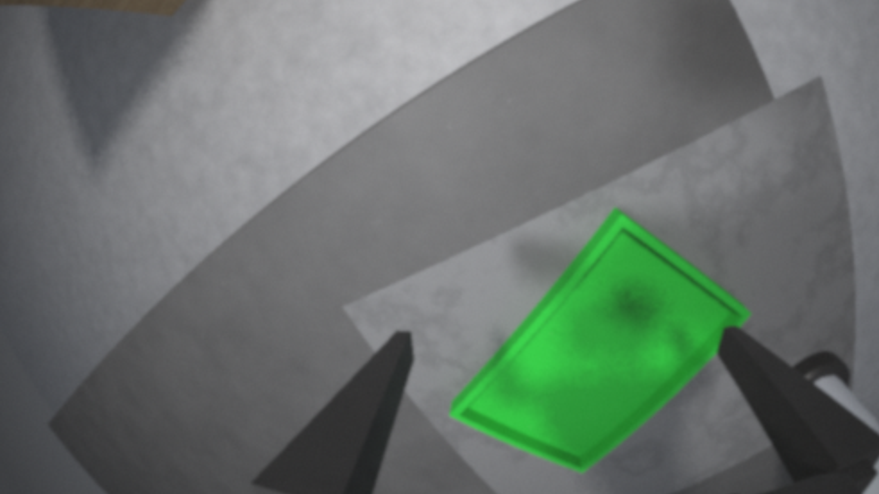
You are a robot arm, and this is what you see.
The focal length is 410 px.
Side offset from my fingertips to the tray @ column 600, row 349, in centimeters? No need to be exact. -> right 4 cm
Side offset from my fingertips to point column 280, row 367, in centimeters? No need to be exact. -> left 20 cm
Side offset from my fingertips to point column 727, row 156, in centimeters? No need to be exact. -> right 11 cm
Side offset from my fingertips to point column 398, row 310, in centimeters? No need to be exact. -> left 9 cm
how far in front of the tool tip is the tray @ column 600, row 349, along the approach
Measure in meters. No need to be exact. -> 0.11 m
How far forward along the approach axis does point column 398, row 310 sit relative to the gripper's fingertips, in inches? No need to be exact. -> 4 in
